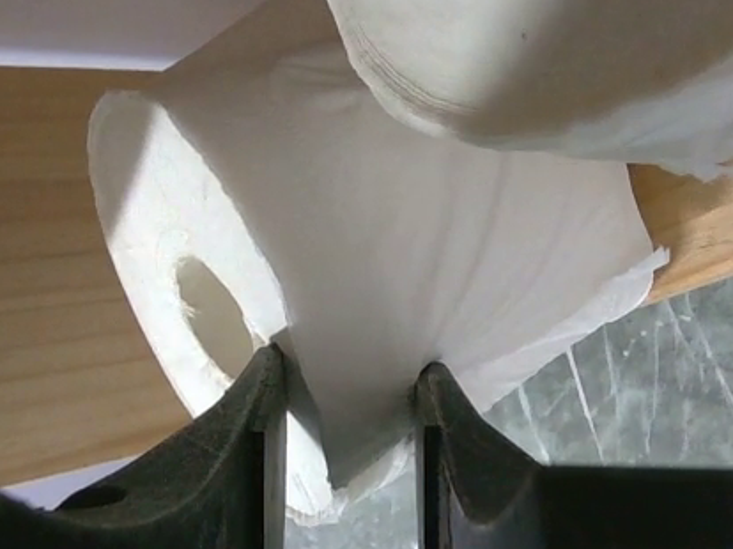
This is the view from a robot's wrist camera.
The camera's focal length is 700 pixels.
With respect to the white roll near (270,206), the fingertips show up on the right side of the frame.
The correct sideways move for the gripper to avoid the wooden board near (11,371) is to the right.
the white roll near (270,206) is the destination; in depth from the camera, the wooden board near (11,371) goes closer
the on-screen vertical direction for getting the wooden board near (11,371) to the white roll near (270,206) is up
